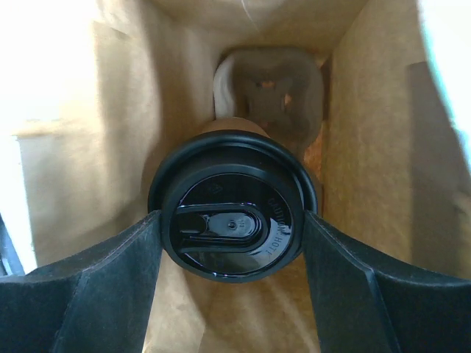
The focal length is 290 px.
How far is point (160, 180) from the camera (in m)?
0.14
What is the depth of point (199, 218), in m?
0.13
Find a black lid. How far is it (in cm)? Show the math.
Pixel: (232, 194)
Edges: (202, 276), (259, 135)
Size in the image = √((259 − 202)² + (276 − 135)²) = 152 px
True size ≈ 7.1 cm
Distance from the camera = focal length × true size / size in the image = 290 × 7.1 / 152 = 13.5 cm
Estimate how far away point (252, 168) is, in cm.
12.5
